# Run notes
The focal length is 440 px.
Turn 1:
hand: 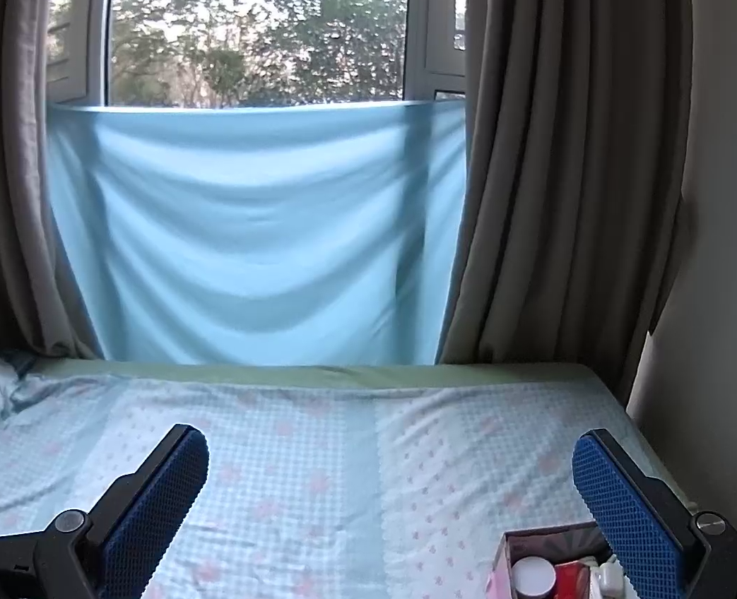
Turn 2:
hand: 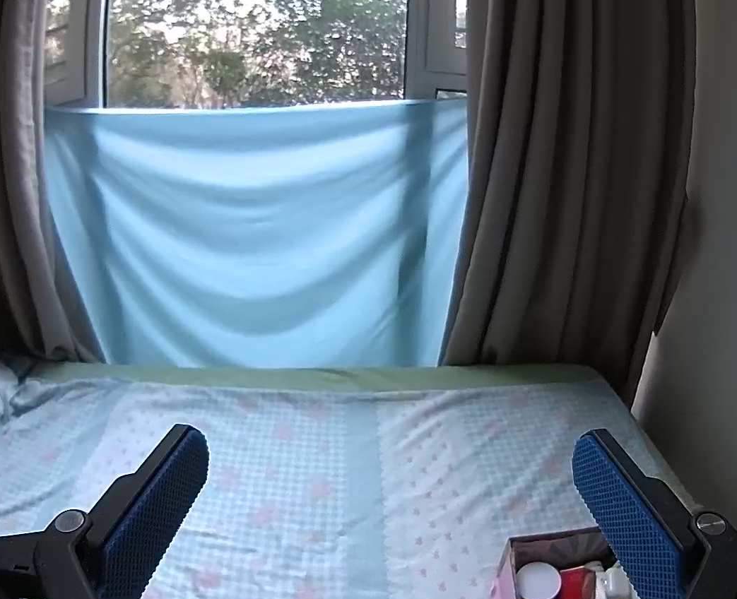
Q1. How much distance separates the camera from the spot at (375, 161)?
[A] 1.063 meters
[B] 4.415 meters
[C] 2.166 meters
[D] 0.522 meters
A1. A

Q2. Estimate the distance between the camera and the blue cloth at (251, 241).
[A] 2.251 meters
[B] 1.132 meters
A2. B

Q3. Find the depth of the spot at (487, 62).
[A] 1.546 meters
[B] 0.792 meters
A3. B

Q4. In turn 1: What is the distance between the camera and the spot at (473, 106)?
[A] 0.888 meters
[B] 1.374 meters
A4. A

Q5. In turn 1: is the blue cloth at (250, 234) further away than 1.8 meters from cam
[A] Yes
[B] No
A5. B

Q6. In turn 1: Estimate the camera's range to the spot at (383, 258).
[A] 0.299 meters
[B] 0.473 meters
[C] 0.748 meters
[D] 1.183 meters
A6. D

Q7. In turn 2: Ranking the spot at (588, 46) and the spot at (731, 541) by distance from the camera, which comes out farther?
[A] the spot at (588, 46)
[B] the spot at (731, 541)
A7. A

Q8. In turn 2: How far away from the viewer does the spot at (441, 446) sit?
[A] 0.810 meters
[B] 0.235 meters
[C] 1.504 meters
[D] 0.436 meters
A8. A

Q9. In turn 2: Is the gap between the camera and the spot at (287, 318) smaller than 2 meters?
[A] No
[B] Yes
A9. B

